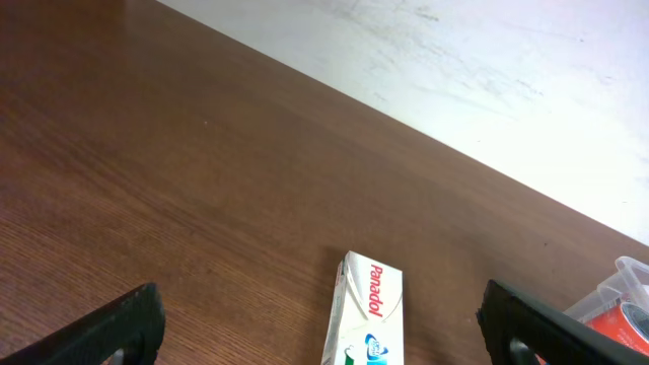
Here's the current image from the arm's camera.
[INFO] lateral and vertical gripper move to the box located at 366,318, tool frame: 3.0 centimeters to the right and 12.0 centimeters down
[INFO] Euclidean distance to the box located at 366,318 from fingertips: 15.8 centimeters
